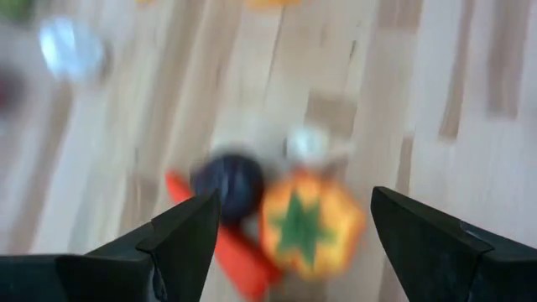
(1) From the wrist camera, does the purple toy near (228, 182) show up left or right of the gripper?
Solution: Left.
(2) Is 200 millimeters more than the distance from the fingertips to the pumpkin toy near (310, 226)? Reply YES or NO.
Solution: YES.
(3) Compute the distance along the gripper's forward axis from the finger tips to the purple toy near (228, 182). Give it in mm.
Solution: 87 millimeters.
